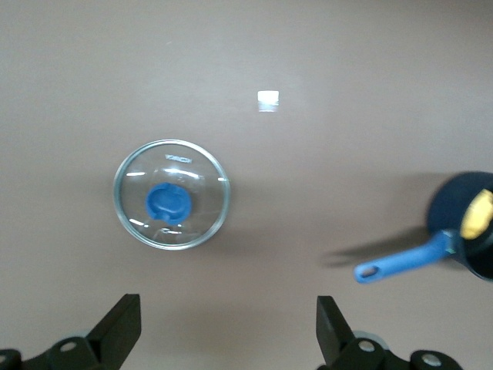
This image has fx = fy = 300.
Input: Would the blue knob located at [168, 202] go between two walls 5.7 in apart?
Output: Yes
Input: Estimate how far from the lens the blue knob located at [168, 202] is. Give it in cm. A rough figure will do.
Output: 41 cm
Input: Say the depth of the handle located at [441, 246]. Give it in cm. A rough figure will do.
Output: 43 cm
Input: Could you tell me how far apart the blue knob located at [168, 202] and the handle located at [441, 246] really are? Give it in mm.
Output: 398 mm
